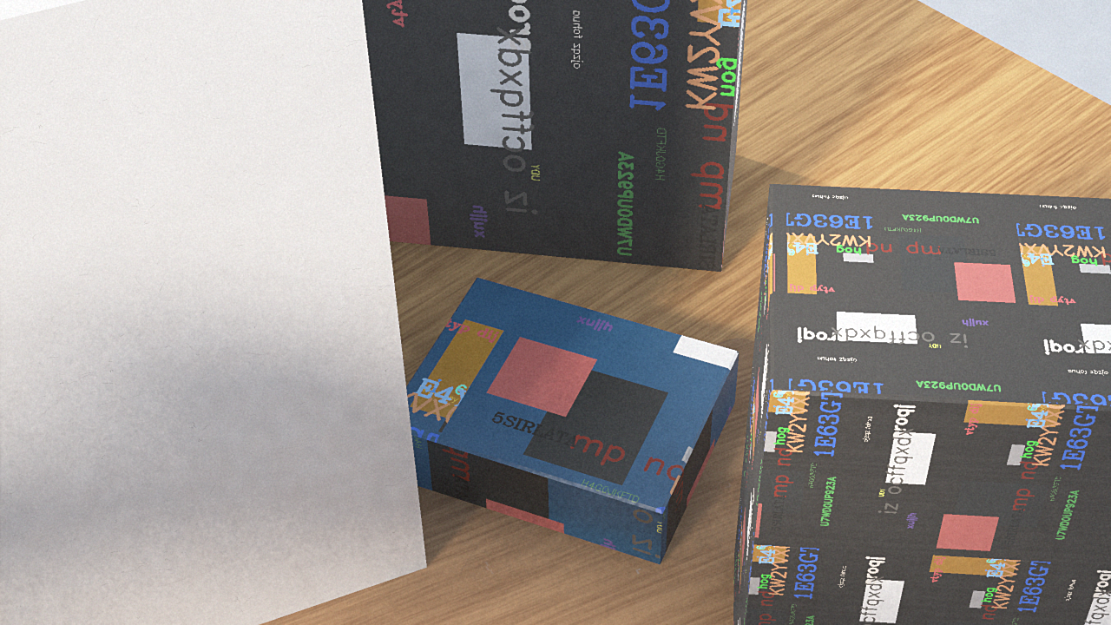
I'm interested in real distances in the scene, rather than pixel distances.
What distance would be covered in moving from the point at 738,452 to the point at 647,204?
95 millimetres

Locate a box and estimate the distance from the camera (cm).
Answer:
(568, 417), 52.3 cm

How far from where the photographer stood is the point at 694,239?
595 mm

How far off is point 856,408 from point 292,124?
140 millimetres

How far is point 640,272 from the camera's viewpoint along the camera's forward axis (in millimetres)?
606

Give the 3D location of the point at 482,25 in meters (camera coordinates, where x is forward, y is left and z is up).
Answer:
(0.544, 0.023, 0.091)

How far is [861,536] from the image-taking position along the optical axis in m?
0.397

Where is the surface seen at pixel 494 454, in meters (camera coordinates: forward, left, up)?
(0.513, 0.018, -0.042)

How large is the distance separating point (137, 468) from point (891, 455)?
0.629 ft

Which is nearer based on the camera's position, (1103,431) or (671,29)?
(1103,431)

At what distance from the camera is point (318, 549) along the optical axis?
0.490 meters

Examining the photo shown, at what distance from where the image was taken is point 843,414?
1.207 feet

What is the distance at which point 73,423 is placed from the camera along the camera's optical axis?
42.1 centimetres

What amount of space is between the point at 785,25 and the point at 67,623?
0.388 m

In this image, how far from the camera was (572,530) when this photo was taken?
1.708ft

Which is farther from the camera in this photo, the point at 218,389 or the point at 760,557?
the point at 218,389

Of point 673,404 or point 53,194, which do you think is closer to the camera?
point 53,194

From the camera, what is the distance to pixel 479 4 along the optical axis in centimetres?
53.9
